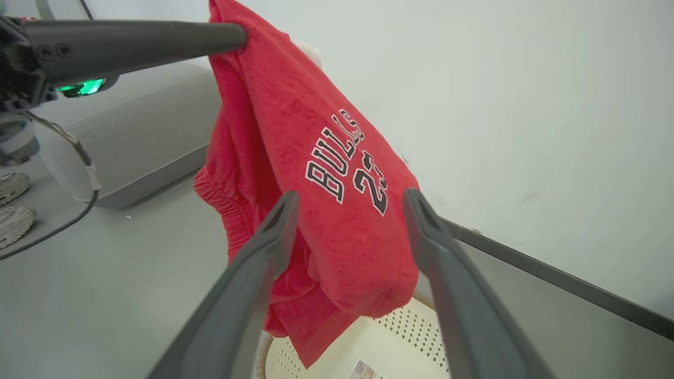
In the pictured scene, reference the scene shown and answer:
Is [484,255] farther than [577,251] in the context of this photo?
Yes

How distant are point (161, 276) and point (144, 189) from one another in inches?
11.96

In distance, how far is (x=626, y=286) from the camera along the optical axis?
439 mm

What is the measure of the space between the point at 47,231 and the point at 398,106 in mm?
1024

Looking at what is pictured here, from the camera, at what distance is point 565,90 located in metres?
0.357

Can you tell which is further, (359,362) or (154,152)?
(154,152)

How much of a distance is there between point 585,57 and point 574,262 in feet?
1.193

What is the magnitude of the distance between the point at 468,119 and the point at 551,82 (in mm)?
128

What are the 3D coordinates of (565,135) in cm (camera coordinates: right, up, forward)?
(34.0, 7.6, 38.4)

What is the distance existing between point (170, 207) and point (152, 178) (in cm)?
9.6

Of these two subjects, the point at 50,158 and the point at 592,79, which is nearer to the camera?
the point at 592,79

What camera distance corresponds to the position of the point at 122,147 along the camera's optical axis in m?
0.649

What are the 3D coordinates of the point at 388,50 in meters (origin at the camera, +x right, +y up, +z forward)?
(0.100, 0.265, 0.512)

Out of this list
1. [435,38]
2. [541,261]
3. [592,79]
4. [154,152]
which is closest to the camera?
[592,79]

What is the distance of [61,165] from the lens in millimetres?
601

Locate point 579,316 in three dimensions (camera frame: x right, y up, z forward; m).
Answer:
(0.472, -0.254, 0.493)

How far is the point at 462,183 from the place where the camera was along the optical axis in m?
0.550

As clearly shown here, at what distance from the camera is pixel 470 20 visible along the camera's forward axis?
39.0cm

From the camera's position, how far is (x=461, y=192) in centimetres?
55.9

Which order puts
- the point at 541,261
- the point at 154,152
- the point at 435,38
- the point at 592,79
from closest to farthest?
the point at 592,79
the point at 435,38
the point at 541,261
the point at 154,152

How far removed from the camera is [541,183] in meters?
0.438

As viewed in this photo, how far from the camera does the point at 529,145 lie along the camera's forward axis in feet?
1.381

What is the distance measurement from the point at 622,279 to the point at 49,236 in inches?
52.48
